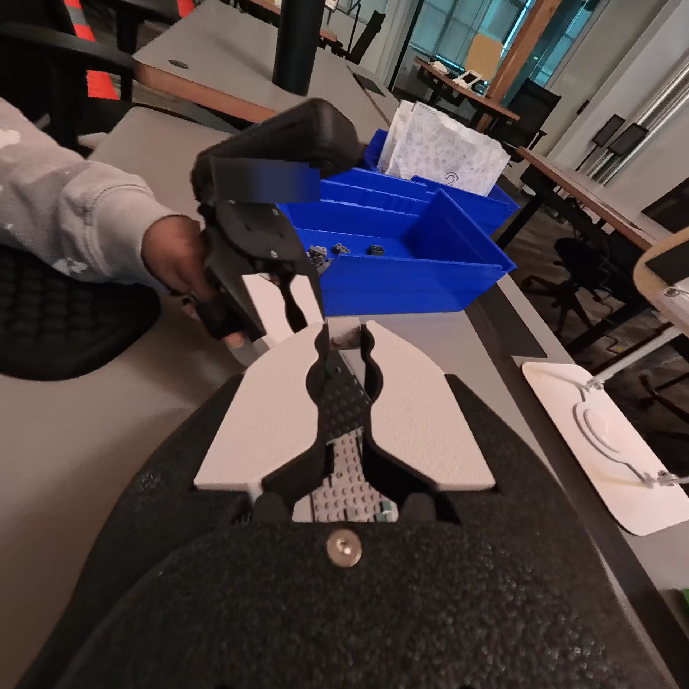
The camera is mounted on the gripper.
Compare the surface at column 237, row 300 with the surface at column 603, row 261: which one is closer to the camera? Going with the surface at column 237, row 300.
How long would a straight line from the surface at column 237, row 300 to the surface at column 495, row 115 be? approx 3.86 m
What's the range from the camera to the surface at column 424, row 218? Its depth is about 0.53 m.
